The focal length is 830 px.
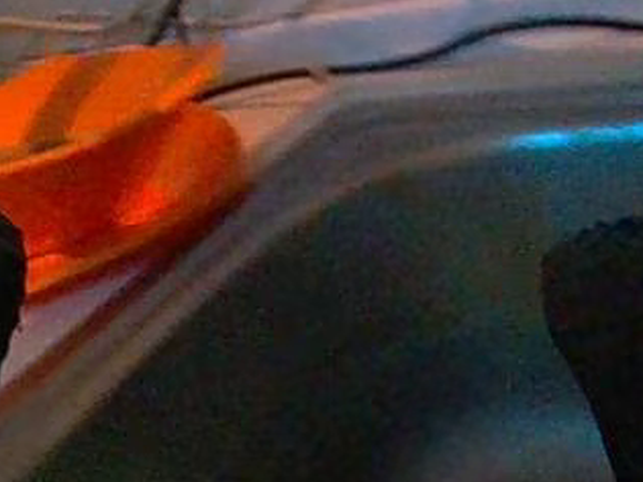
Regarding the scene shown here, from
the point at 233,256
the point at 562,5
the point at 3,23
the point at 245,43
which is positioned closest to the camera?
the point at 233,256

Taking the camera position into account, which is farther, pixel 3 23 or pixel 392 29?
pixel 3 23

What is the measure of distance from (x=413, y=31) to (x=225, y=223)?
172 millimetres

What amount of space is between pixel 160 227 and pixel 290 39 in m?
0.195

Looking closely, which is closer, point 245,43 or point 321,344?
point 321,344

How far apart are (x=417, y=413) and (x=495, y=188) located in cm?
10.9

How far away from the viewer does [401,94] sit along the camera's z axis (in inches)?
16.64

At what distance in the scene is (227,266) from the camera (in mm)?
327

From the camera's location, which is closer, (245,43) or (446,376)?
(446,376)

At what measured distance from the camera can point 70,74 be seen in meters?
0.445

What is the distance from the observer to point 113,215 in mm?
368

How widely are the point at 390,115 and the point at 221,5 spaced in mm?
163

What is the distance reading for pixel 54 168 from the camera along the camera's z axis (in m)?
0.302

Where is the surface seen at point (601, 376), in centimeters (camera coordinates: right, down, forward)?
(3.1, 1.5, 9.5)

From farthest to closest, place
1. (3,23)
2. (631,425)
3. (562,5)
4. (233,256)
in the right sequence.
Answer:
(3,23), (562,5), (233,256), (631,425)

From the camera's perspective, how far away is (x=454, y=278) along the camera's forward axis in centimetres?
36.5

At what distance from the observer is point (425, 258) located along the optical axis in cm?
36.2

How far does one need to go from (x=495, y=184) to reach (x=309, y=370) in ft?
0.366

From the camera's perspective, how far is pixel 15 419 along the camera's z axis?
0.836ft

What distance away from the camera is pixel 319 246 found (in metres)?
0.350

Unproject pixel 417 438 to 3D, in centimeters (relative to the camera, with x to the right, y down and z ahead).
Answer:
(4.3, 8.9, 38.3)

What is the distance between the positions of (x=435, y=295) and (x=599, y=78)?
12.0 cm

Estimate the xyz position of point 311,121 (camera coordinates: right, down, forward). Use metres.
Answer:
(-0.006, -0.064, 0.428)
